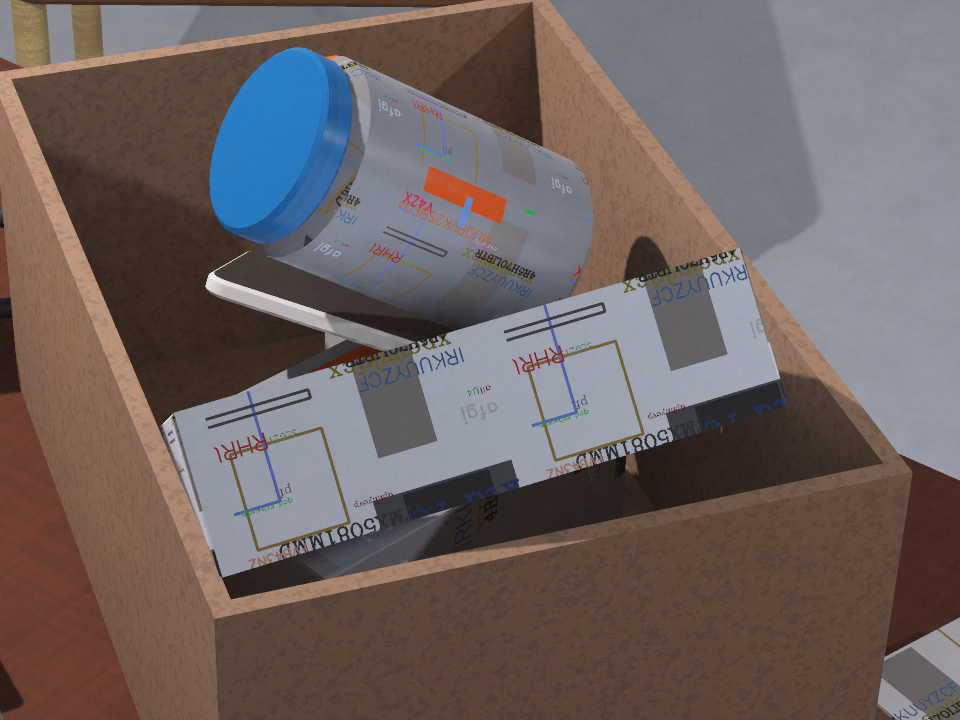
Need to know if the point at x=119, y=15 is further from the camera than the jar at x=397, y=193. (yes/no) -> Yes
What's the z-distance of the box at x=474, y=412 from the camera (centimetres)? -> ~93.8 cm
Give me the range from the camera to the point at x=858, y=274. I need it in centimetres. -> ~261.2 cm
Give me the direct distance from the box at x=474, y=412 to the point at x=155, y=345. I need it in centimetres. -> ~39.0 cm
